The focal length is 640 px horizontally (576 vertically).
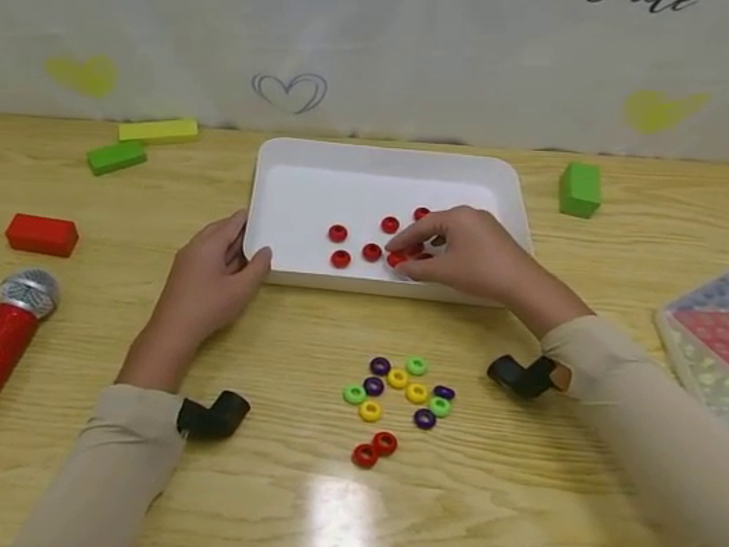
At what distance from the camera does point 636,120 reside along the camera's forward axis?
0.762 metres

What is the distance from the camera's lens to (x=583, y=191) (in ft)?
2.348

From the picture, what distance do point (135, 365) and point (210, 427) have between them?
3.10 inches

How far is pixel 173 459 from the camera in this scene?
18.57 inches

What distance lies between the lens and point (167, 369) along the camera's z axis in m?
0.500

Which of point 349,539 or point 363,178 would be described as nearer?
point 349,539

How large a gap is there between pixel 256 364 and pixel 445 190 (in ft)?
0.959

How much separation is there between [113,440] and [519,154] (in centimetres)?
58.3

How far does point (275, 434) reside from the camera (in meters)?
0.534

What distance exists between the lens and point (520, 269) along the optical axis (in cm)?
54.1

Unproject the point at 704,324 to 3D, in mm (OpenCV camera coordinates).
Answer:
(301, 46, 656)

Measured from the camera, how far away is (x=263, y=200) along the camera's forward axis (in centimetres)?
64.2

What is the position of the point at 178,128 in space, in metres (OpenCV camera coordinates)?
(-0.212, -0.185, 0.705)

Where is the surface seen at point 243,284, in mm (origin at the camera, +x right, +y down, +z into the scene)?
(-101, 10, 537)

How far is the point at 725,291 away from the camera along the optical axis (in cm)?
68.6

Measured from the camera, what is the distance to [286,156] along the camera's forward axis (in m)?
0.649

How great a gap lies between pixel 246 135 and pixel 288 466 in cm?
41.5

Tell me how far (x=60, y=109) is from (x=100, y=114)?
4.6 cm

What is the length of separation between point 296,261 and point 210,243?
0.356ft
